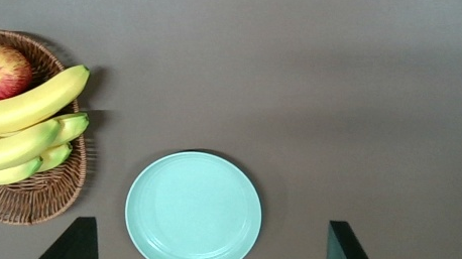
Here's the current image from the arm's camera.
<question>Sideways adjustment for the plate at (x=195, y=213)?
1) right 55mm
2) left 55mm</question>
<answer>2)</answer>
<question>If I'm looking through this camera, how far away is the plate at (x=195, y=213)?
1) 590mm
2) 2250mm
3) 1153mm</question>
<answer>1)</answer>
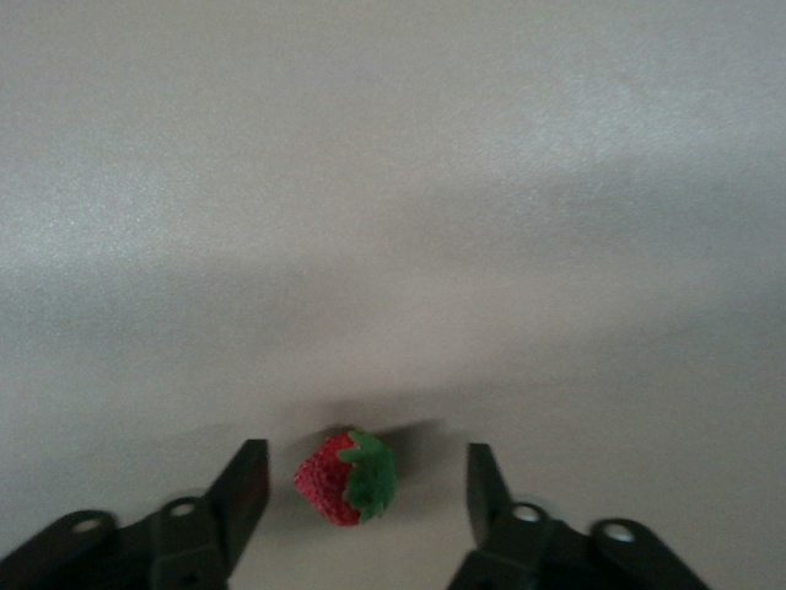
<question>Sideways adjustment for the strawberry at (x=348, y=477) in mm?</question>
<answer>left 6mm</answer>
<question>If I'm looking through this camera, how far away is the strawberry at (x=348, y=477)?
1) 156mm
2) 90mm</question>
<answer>1)</answer>
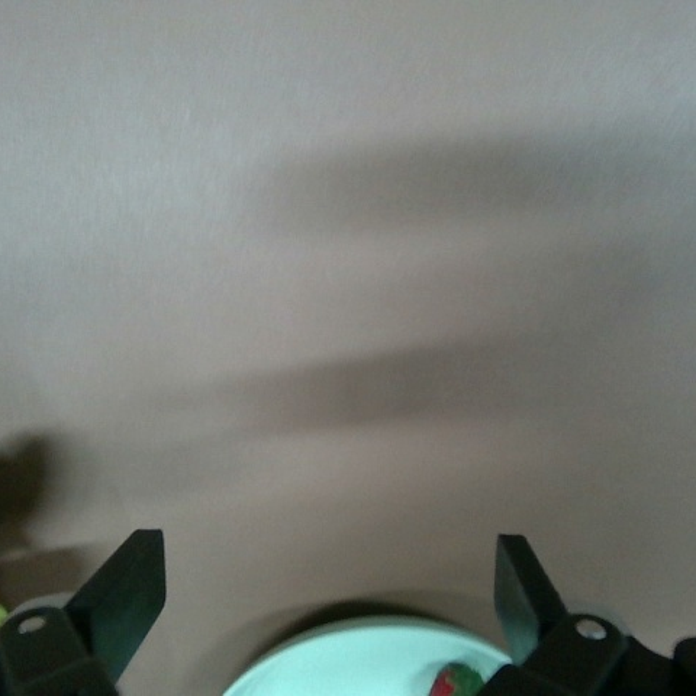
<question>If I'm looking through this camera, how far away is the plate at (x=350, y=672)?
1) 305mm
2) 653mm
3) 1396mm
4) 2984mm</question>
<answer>1)</answer>
